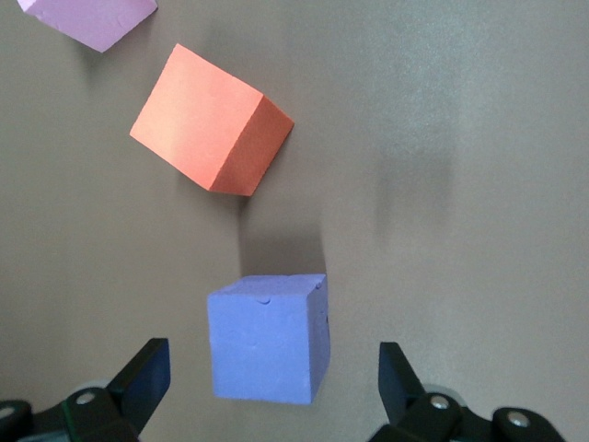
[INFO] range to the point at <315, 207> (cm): 24.3
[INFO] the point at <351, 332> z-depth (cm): 24.2
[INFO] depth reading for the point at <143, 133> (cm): 20.5
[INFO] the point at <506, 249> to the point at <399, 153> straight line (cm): 8.7
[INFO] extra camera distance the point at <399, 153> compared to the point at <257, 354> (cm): 3.0
